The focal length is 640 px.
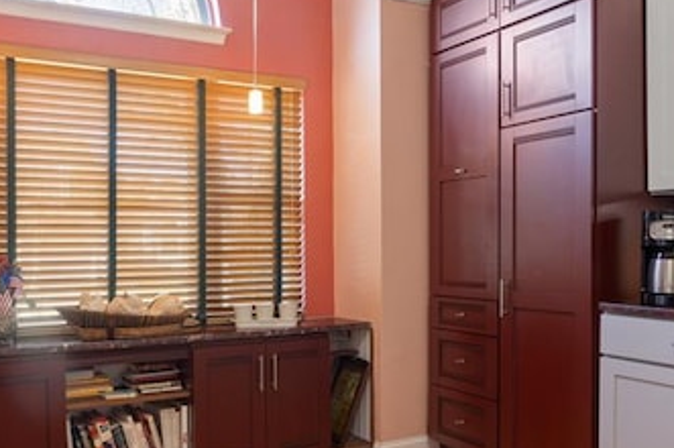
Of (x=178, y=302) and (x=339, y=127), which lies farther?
(x=339, y=127)

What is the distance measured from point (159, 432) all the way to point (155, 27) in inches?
85.6

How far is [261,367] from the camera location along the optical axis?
10.9ft

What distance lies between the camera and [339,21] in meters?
4.16

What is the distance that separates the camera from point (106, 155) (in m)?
3.32

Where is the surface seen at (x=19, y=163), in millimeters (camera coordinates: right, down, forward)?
(-1601, -310, 3053)

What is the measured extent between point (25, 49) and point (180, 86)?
858 millimetres

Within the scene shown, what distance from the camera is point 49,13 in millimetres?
3173

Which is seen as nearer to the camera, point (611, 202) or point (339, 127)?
point (611, 202)

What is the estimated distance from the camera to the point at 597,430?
296 centimetres

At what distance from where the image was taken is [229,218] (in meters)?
3.75

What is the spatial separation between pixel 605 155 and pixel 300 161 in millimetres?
1701

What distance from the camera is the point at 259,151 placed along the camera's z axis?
12.8ft

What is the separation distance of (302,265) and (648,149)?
1867 mm

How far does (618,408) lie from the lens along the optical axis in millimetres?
2894

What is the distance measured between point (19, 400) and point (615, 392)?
100 inches

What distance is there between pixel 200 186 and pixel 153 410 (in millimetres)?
1283

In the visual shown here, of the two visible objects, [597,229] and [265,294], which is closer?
[597,229]

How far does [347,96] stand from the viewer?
406 cm

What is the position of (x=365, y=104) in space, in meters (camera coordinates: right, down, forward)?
(0.14, -0.68, 3.88)

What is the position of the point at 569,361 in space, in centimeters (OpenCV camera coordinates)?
(101, 62, 308)
